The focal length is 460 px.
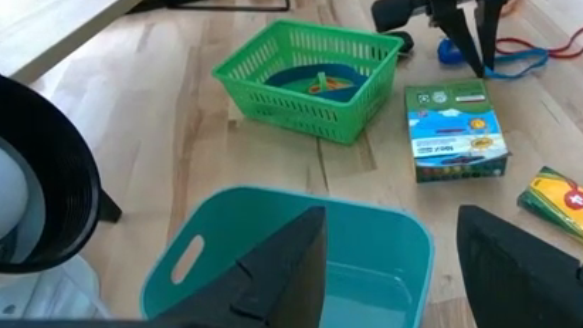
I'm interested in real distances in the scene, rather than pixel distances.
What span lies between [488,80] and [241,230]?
0.934ft

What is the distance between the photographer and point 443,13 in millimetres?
405

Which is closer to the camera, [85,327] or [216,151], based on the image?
[85,327]

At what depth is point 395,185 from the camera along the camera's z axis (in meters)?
0.363

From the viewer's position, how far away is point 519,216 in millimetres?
314

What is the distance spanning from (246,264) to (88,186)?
0.244 m

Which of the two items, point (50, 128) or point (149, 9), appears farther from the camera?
point (149, 9)

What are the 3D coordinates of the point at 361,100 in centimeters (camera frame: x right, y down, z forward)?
(5.8, -5.3, 37.2)

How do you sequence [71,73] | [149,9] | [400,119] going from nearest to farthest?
[400,119] → [71,73] → [149,9]

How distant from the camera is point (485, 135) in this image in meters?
0.341

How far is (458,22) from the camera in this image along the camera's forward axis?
1.348ft

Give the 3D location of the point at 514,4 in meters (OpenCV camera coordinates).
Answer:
(0.276, -0.198, 0.531)

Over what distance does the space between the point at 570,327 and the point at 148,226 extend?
0.367 metres

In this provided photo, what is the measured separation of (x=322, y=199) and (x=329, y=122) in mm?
120

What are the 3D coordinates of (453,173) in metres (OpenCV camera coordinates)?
(0.125, 0.008, 0.343)

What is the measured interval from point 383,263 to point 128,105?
36.4 cm

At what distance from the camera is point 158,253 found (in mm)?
368

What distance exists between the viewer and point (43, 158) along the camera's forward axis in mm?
295

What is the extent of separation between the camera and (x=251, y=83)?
1.339ft

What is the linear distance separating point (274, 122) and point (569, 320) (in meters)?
0.396

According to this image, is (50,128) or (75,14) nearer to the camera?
(50,128)

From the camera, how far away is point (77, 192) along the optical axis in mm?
294

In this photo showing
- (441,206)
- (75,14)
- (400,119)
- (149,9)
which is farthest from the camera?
(149,9)
